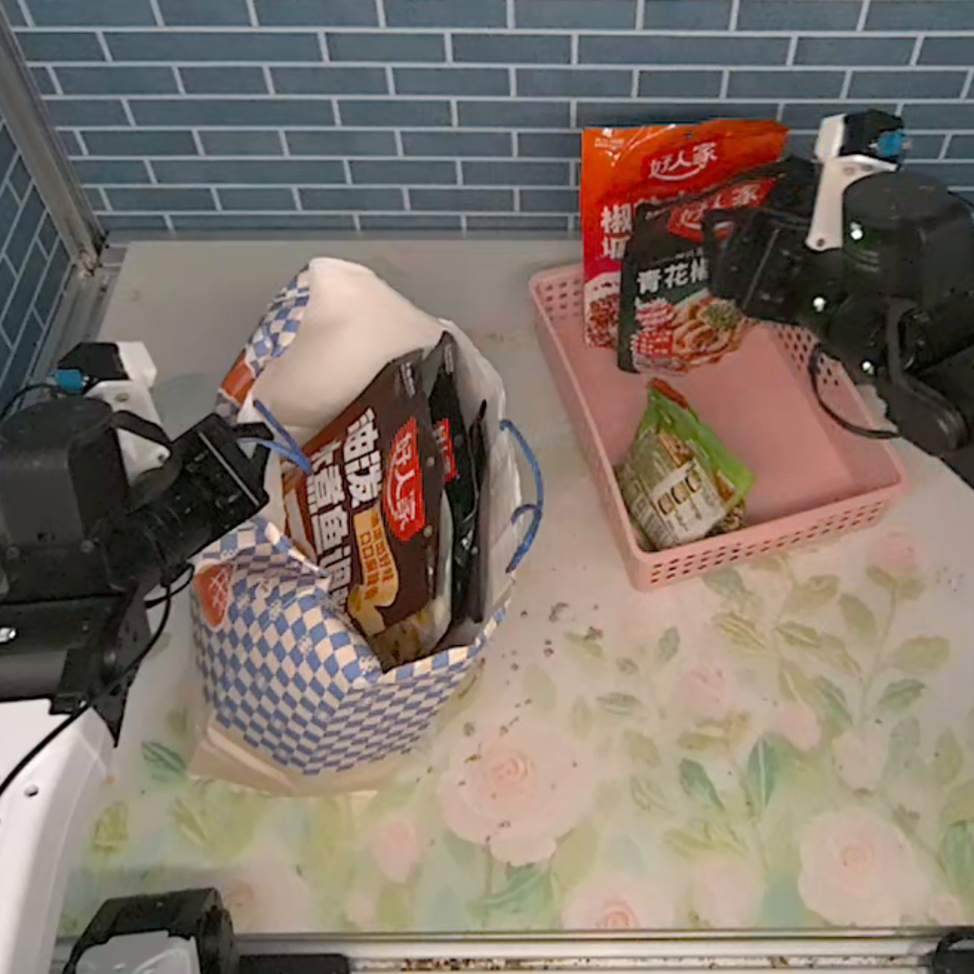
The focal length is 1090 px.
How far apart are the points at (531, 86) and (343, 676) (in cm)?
66.4
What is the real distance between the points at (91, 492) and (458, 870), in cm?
43.6
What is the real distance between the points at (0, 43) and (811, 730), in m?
0.968
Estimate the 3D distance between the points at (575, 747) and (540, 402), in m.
0.340
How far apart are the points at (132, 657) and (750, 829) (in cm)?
50.5
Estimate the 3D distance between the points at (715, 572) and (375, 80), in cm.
59.1
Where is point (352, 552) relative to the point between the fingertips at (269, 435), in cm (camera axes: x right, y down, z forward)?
4.6, 9.6, 6.7
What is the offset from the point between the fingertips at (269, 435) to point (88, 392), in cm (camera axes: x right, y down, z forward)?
-8.3, -3.6, -10.2
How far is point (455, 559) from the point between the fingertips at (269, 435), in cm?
15.9
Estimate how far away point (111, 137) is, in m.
1.168
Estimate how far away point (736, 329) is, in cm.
109.1
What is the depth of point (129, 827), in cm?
83.5
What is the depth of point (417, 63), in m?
1.096
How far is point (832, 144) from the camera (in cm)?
70.3
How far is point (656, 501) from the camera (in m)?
0.965
